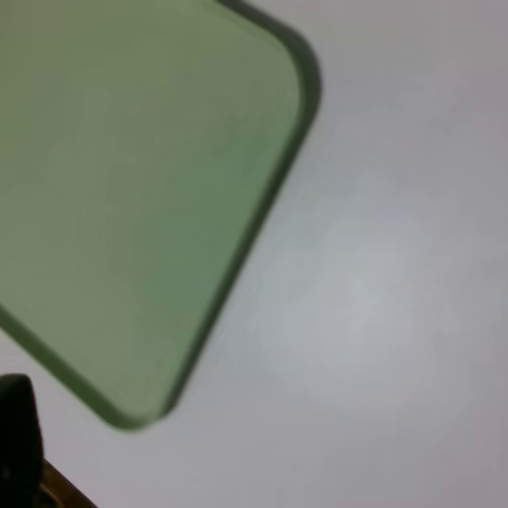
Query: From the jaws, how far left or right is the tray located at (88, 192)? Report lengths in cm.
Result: 12.2cm left, more or less.
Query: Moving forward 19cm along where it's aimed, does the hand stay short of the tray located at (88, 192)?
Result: yes
